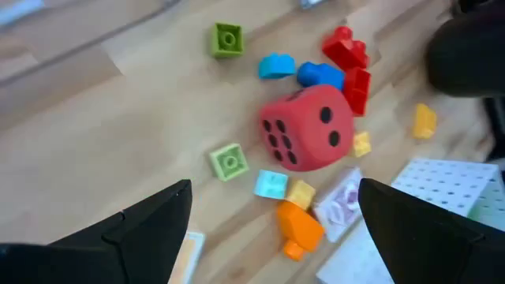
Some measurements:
(1) How far would the fingers have to move in a straight line to touch the red soft die at pixel column 305, row 121?
[A] 9 cm
[B] 29 cm
[C] 16 cm
Solution: [C] 16 cm
(2) Distance from the end of the fingers to the white perforated tray at pixel column 460, row 185, please.
[A] 55 cm
[B] 79 cm
[C] 39 cm
[D] 27 cm
Solution: [C] 39 cm
(3) How far do the fingertips need to slide left or right to match up with the red block at pixel column 344, row 50?
[A] right 11 cm
[B] left 11 cm
Solution: [A] right 11 cm
(4) The red block at pixel column 344, row 50: how far in front of the fingers, along the direction the hand points?
[A] 27 cm
[B] 19 cm
Solution: [A] 27 cm
